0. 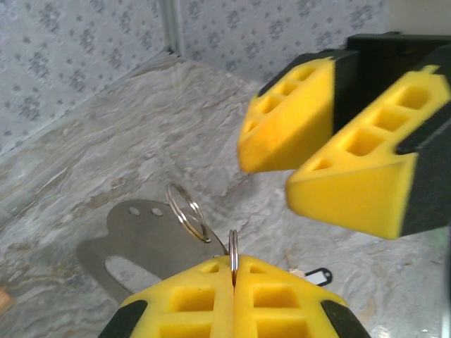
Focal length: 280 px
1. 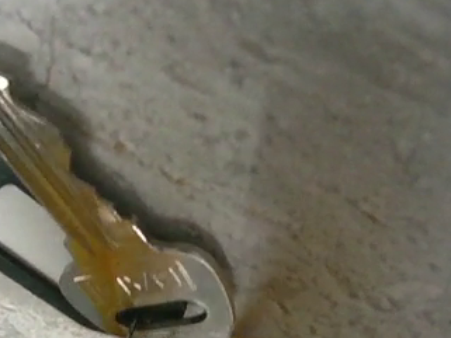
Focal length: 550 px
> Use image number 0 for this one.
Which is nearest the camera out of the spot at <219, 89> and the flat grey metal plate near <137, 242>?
flat grey metal plate near <137, 242>
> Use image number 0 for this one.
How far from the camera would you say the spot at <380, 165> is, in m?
0.080
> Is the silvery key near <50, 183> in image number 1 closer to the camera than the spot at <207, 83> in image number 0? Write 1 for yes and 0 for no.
1
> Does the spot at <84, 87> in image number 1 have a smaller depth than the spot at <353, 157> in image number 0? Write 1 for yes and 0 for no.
1
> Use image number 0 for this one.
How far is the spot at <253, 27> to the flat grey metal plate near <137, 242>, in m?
0.570
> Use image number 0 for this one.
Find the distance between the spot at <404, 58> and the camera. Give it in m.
0.119
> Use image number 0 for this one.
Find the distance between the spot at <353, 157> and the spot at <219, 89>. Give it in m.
0.596
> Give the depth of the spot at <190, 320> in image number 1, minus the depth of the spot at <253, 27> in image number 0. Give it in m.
-0.591
